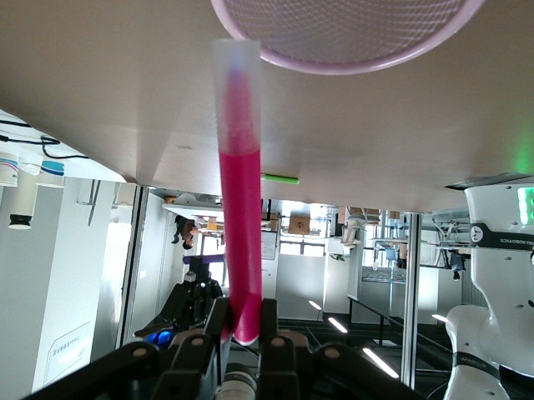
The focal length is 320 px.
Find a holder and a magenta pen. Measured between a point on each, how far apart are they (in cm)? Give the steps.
Holder: at (342, 42), depth ≈ 15.3 cm
Magenta pen: at (238, 201), depth ≈ 12.5 cm
Difference in the image plane ≈ 8.9 cm
Depth difference = 15.3 − 12.5 = 2.8 cm
Straight-line distance = √(difference in the image plane² + depth difference²) = √(8.9² + 2.8²) = 9.3 cm
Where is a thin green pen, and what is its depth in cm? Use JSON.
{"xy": [279, 178], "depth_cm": 85.3}
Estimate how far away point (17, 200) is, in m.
1.115
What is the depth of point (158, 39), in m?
0.298
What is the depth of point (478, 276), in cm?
68.2
